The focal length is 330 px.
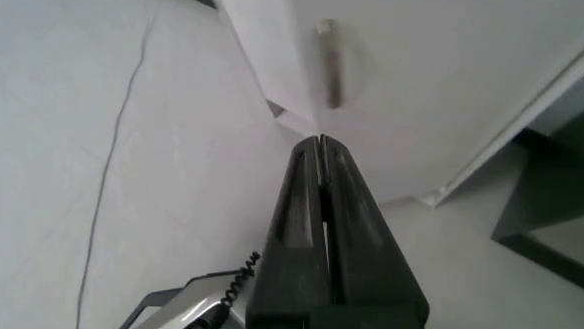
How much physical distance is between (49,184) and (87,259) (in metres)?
0.363

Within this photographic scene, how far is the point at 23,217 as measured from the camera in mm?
1239

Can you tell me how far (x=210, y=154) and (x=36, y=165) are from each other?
74.8cm

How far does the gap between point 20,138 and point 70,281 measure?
0.679 m

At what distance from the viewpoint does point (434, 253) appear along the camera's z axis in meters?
0.886

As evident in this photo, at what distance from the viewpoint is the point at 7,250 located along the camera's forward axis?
1210 mm

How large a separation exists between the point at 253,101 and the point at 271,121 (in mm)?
113

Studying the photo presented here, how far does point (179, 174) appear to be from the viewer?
1.154 m

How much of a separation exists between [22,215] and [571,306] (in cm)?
176.5

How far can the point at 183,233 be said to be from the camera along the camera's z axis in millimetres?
1091

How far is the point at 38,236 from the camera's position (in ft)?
3.926

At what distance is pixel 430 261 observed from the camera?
88.2 cm

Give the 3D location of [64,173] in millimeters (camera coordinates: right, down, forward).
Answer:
(-875, 36, 1263)

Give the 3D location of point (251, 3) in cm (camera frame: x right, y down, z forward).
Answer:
(-6.0, -24.0, 48.6)

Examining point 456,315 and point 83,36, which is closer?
point 456,315

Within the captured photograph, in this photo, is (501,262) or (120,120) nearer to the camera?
(501,262)

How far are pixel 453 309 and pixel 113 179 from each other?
3.893ft

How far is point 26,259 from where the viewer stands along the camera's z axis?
1.179m

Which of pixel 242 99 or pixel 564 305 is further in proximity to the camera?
pixel 242 99

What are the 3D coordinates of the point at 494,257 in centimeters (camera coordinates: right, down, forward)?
(53.4, 24.5, 85.1)

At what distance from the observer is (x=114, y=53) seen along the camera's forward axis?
141.0 centimetres
